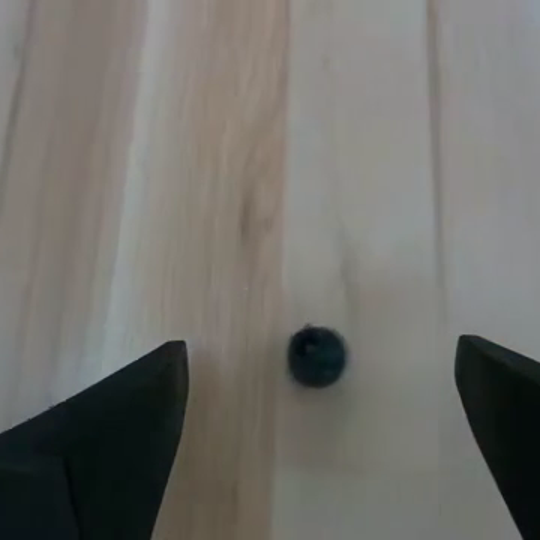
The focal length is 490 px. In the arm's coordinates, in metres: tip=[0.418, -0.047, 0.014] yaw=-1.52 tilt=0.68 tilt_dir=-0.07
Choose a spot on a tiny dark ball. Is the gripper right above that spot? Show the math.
Tiny dark ball: at (315, 356)
Going straight down, the gripper lands at: (310, 367)
Error right in the picture ≈ 0.001 m
Error up in the picture ≈ 0.003 m
Picture right, in the arm's axes = (cos(yaw), sin(yaw)) = (cos(-1.52), sin(-1.52)) = (0.051, -0.999)
Picture up, in the arm's axes = (-sin(yaw), cos(yaw)) = (0.999, 0.051)
Move = error right * picture right + error up * picture up = 0.001 * (0.051, -0.999) + 0.003 * (0.999, 0.051) = (0.003, -0.001) m
Goal = tip + move = (0.418, -0.047) + (0.003, -0.001) = (0.421, -0.048) m
Length of the move = sqrt(0.003^2 + (-0.001)^2) = 0.003 m
Lined up (within 0.02 m)? 0.003 < 0.02, so yes
